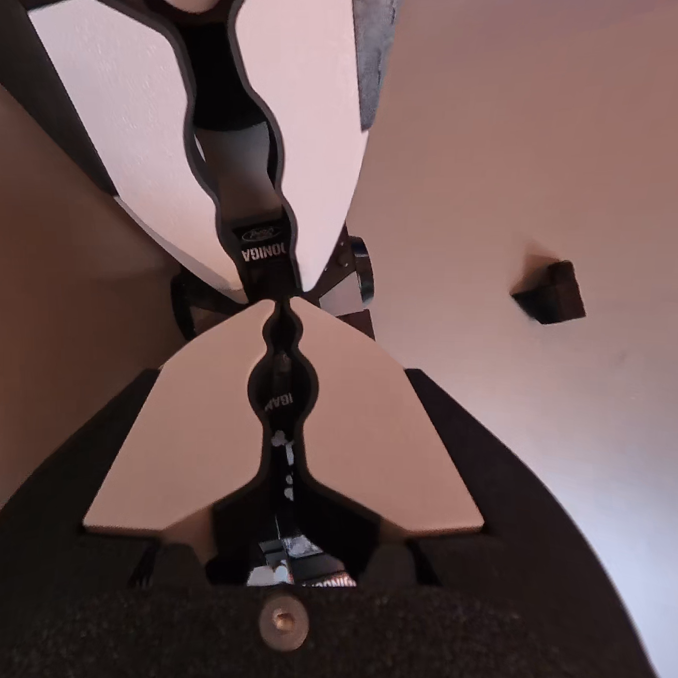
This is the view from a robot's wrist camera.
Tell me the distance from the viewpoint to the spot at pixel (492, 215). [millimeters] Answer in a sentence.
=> The spot at pixel (492, 215) is at a depth of 195 mm.
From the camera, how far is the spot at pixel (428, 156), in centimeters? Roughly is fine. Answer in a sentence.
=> In camera coordinates, the spot at pixel (428, 156) has a depth of 19 cm.
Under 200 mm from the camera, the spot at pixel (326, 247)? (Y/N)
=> Y
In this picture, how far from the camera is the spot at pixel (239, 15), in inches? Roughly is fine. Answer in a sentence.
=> From the lens, the spot at pixel (239, 15) is about 3 in away.
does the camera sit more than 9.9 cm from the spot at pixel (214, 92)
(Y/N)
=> Y
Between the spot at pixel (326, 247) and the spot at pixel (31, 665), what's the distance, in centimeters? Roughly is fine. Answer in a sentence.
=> The distance separating the spot at pixel (326, 247) and the spot at pixel (31, 665) is roughly 11 cm.
